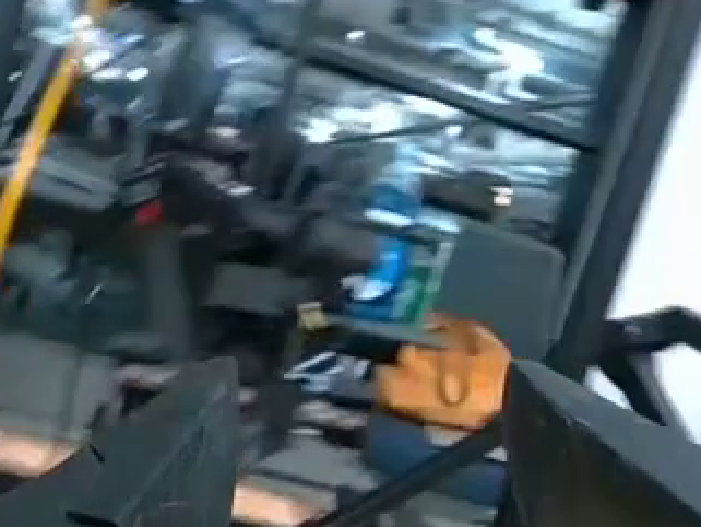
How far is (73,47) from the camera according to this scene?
40.77 inches

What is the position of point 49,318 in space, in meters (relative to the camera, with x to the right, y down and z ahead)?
(-0.426, 0.077, 0.963)

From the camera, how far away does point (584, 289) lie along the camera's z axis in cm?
70.0

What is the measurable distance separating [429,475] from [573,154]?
3221 mm

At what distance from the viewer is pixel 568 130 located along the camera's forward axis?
366.1 cm

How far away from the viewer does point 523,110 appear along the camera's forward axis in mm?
3606

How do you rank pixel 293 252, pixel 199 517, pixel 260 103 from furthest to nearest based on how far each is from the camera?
pixel 260 103 > pixel 293 252 > pixel 199 517

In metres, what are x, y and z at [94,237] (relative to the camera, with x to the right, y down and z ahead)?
(-0.354, -0.036, 0.950)

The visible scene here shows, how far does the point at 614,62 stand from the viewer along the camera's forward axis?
3.643 meters

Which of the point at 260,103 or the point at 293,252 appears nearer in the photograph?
the point at 293,252

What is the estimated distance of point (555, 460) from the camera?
3.43 inches

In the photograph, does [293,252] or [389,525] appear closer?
[293,252]

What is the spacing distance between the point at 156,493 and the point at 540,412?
0.163 ft

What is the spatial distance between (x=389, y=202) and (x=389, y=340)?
230 mm

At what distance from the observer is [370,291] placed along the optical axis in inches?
46.29

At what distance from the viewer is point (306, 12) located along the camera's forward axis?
3.374 m

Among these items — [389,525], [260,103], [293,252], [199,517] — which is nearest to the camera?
[199,517]

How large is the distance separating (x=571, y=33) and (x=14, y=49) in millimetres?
3192

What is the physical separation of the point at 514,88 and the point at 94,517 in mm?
3729

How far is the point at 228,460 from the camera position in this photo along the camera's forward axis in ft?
0.301

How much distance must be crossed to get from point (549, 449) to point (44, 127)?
3.233 ft

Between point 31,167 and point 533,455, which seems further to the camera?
point 31,167

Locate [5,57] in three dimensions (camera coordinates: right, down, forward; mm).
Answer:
(-476, -283, 935)
